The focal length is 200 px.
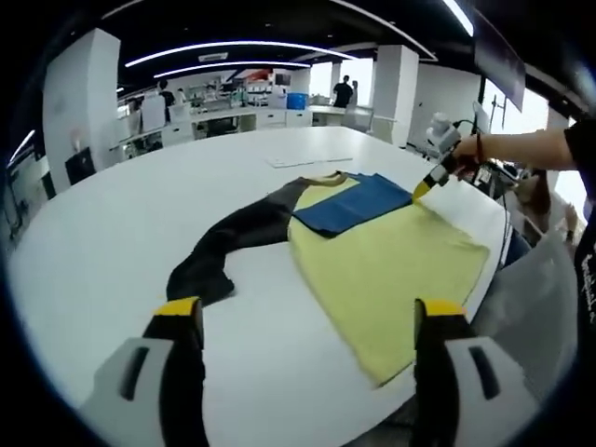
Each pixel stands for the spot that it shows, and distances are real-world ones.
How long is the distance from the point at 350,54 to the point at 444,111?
3353 mm

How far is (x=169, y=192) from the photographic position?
42.6 centimetres

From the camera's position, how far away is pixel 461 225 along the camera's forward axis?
14.74 inches

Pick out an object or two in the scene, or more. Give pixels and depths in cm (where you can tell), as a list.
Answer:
- garment (391, 265): 27.5 cm
- white table (112, 223)

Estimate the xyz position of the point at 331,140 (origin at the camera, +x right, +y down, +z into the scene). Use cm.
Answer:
(12.3, -38.4, 89.7)

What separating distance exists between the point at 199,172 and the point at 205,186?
0.114m

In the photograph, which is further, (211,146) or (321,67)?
(321,67)

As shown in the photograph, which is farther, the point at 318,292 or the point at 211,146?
the point at 211,146

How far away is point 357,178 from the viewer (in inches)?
20.45

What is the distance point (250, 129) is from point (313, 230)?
2562 mm

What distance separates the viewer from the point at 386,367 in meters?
0.153

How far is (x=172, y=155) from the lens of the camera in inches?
26.83

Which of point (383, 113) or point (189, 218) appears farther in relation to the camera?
point (383, 113)

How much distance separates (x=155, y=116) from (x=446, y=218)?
8.498 feet

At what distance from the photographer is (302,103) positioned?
2.501m

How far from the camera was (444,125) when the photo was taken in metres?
0.301

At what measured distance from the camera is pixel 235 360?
0.508 ft

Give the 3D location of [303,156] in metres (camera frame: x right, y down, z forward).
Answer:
(-0.012, -0.215, 0.656)
